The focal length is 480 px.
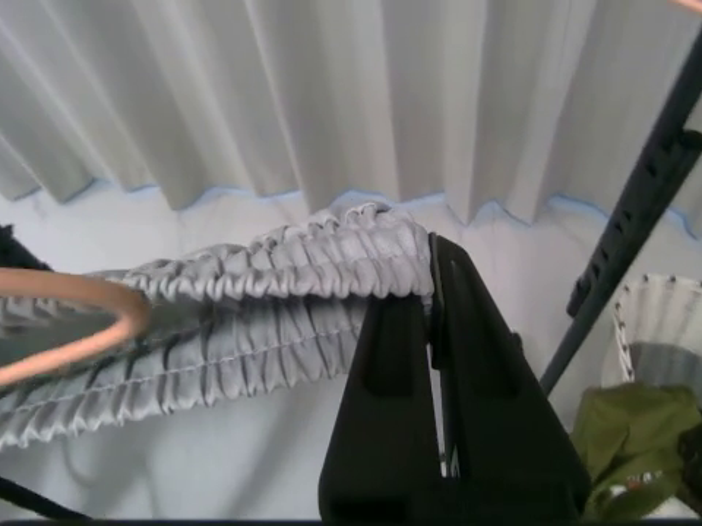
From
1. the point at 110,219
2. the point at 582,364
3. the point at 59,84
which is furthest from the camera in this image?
the point at 110,219

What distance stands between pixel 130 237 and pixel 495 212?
39.68 inches

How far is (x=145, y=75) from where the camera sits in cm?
113.9

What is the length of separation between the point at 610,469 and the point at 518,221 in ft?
2.723

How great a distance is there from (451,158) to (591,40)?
15.86 inches

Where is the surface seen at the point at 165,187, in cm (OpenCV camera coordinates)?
(-50.7, -20.7, 134.4)

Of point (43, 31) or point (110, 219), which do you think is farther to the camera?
point (110, 219)

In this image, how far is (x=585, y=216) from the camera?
1212 millimetres

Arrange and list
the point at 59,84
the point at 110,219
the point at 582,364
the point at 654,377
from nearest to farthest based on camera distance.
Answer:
the point at 654,377 < the point at 582,364 < the point at 59,84 < the point at 110,219

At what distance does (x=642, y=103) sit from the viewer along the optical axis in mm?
950

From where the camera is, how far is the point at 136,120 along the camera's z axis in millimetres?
1193

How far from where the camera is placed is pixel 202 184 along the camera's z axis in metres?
1.414

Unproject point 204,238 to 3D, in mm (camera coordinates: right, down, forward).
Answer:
(-399, -66, 1331)

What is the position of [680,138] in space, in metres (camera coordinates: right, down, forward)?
(0.259, -0.099, 0.354)

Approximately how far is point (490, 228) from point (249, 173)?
67.2 centimetres

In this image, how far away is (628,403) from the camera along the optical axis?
48.5 cm

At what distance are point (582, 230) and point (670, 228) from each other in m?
0.229

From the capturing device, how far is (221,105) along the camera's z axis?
1.170 metres

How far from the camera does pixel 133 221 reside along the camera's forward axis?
55.29 inches

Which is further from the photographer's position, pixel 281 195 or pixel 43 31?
pixel 281 195

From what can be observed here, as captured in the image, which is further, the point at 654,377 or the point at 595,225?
the point at 595,225

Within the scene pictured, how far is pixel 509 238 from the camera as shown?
120.0 cm

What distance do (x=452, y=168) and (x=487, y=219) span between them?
17.7 cm
